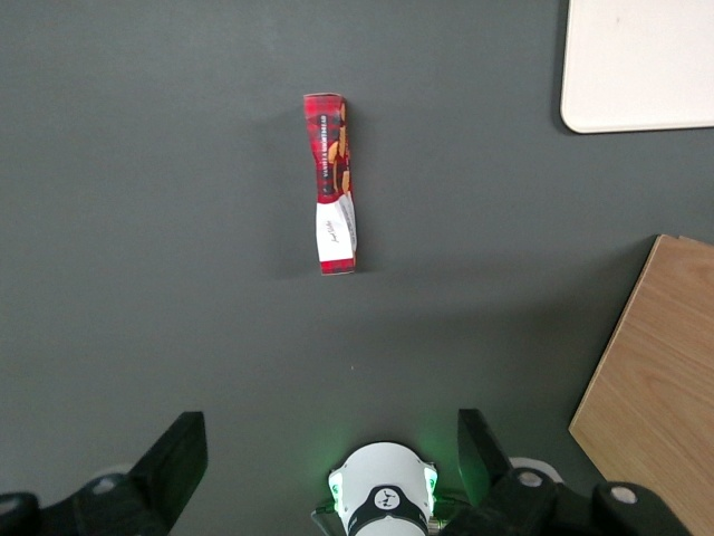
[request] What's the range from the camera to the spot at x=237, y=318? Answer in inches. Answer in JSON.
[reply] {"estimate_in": 26.1}
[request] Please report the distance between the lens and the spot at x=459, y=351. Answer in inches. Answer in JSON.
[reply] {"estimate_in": 27.3}
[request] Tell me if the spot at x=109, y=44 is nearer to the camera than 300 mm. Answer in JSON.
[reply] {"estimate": false}
